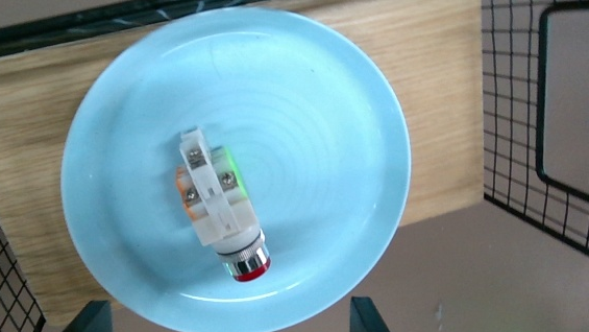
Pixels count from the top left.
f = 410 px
<question>If the red button at pixel x=221, y=206 rested centered on top of the plate at pixel x=313, y=140, would it hide the plate at pixel x=313, y=140 from a camera looking straight down?</question>
<answer>no</answer>
<question>If someone claimed the red button at pixel x=221, y=206 is smaller than the plate at pixel x=313, y=140, would they be in error?</question>
<answer>no</answer>
